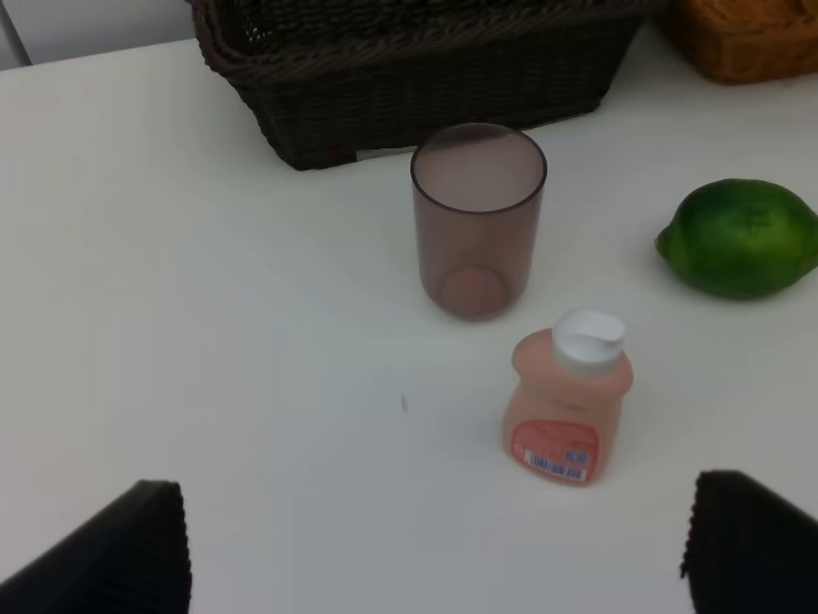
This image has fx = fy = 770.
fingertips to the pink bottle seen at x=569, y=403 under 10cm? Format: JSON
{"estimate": false}

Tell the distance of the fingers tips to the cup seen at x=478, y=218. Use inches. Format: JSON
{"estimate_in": 10.3}

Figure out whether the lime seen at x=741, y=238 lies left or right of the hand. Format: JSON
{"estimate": "right"}

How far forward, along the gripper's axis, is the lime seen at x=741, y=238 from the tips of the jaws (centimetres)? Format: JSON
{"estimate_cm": 30.0}

